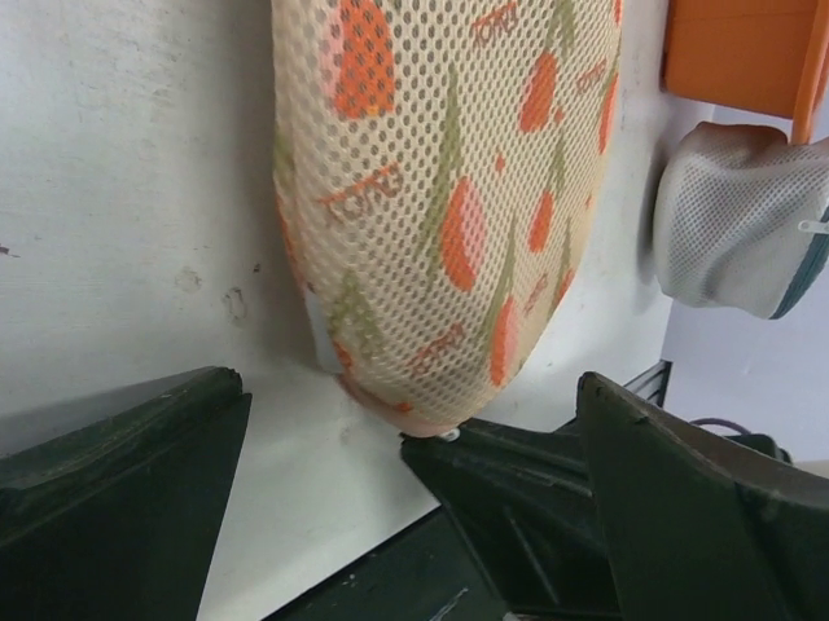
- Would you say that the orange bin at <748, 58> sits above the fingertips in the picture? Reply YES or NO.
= YES.
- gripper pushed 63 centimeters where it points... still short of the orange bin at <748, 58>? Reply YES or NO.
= NO.
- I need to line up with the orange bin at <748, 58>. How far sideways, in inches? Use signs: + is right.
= +8.9
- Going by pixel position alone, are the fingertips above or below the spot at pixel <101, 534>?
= Above.
